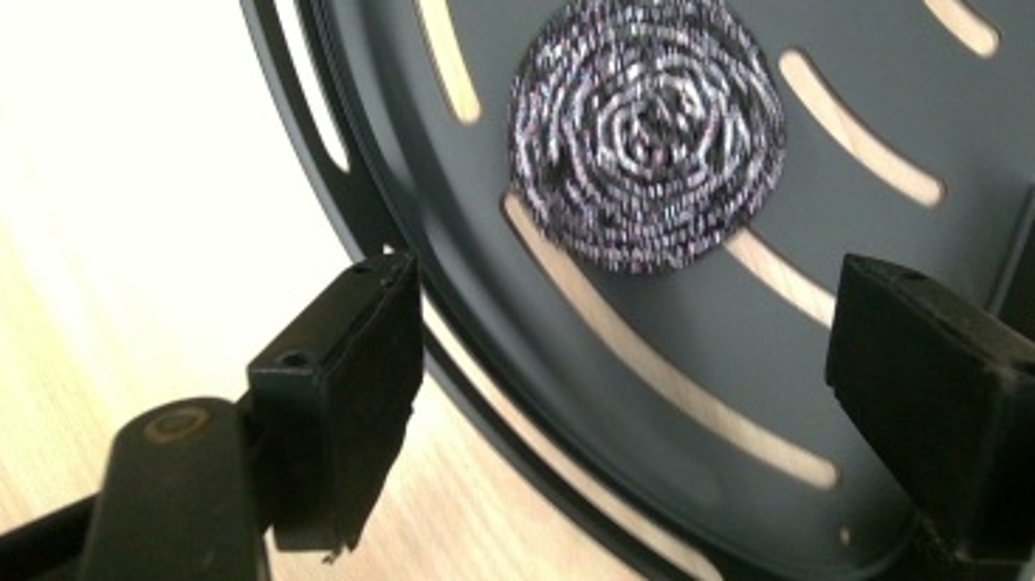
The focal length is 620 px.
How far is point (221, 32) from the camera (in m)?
0.160
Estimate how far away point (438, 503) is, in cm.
17.0
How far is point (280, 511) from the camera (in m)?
0.068
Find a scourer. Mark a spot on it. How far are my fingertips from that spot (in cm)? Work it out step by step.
Where the fingertips would meet: at (614, 277), depth ~ 11.2 cm
Scourer: at (647, 122), depth ~ 12.4 cm
Forward = object depth - fingertip depth = 12.4 - 11.2 = 1.2 cm
Right of the fingertips ~ 0.8 cm
Down from the fingertips ~ -3.1 cm
Straight-line distance = sqrt(forward**2 + right**2 + down**2) = sqrt(1.2**2 + 0.8**2 + (-3.1)**2) = 3.4 cm
